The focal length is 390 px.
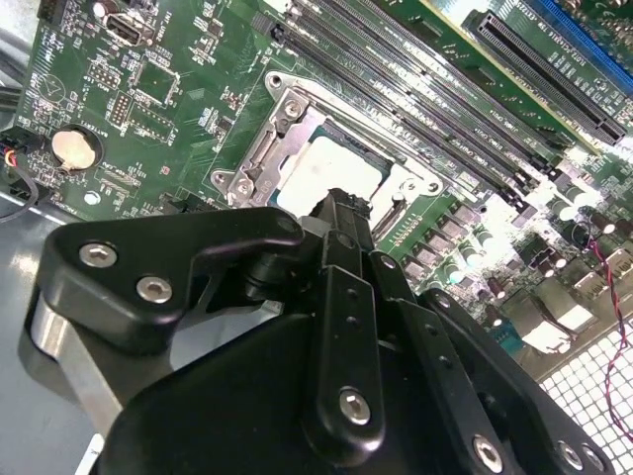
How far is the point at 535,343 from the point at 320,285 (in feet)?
0.600

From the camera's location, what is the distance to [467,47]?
143mm

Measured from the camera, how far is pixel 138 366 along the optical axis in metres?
0.066

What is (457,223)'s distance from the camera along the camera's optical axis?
0.684ft

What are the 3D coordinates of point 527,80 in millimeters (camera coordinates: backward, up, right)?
(-172, 69, 94)

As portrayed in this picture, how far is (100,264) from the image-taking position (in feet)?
0.223

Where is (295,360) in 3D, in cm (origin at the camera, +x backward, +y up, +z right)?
(-7.5, -2.4, -0.4)

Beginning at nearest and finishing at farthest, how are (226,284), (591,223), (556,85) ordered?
(226,284) < (556,85) < (591,223)

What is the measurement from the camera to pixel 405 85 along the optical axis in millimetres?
175

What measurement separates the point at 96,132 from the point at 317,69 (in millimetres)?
110

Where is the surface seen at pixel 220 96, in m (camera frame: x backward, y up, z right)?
(-0.179, 0.064, -0.043)

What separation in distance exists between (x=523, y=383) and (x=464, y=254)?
133 mm

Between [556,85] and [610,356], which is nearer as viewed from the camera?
[556,85]

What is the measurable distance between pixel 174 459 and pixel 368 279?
0.076 metres

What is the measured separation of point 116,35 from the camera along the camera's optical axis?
166 mm

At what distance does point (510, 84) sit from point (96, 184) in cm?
19.8

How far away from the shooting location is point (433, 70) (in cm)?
17.1

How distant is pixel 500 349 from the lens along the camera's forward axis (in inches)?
4.13

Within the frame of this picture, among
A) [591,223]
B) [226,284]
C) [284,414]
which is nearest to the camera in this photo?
[284,414]

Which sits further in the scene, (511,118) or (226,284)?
(511,118)

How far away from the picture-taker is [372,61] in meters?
0.170

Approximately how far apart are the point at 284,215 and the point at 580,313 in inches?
7.34

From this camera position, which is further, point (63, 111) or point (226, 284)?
point (63, 111)
